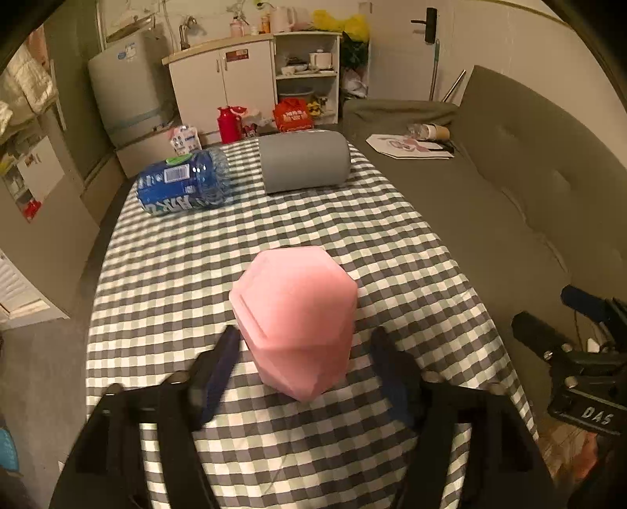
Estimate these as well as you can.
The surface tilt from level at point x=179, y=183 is 58 deg.
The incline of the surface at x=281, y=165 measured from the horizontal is 74 deg.
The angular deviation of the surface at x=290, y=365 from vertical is 16 deg.
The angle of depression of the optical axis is 50 deg.
